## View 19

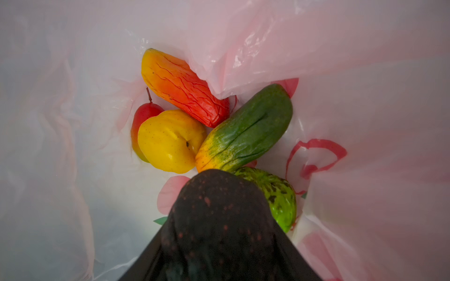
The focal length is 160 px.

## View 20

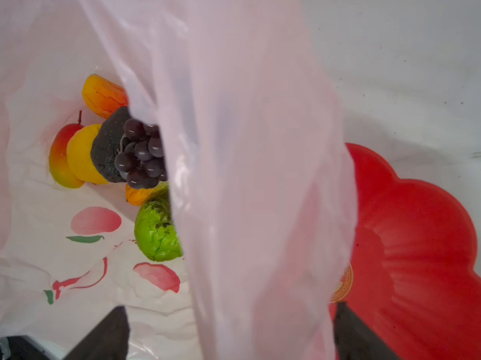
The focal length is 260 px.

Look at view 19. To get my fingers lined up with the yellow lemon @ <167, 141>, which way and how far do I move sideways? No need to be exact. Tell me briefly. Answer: For the yellow lemon @ <167, 141>: 55 mm to the left.
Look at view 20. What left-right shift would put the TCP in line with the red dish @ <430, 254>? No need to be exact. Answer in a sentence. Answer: I'd say 185 mm to the right.
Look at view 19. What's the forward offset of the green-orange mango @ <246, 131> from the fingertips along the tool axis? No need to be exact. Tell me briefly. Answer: 59 mm or so.
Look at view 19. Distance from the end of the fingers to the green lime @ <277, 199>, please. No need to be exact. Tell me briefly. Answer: 68 mm from the fingertips.
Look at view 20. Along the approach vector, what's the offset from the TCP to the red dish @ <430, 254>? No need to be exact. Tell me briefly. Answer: 124 mm ahead.
